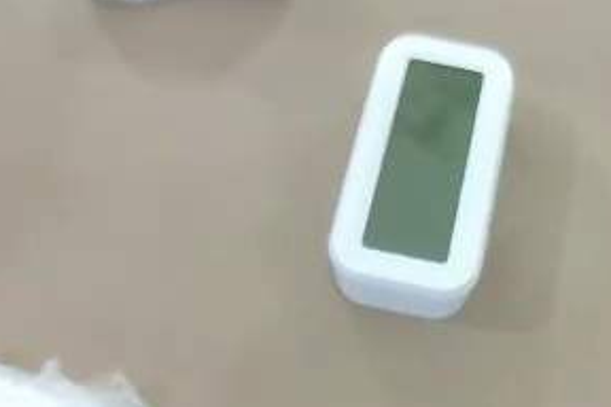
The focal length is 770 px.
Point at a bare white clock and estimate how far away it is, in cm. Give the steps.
Pixel: (425, 172)
Opposite edges: (350, 161), (494, 190)
Apparent span = sqrt((494 - 350)^2 + (190 - 161)^2) = 147 px
Actual span: about 6.9 cm
Depth = focal length * actual span / apparent span = 770 * 6.9 / 147 = 36.1 cm
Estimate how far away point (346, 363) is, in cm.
38.1
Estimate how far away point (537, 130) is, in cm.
41.8
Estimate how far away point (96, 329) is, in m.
0.388
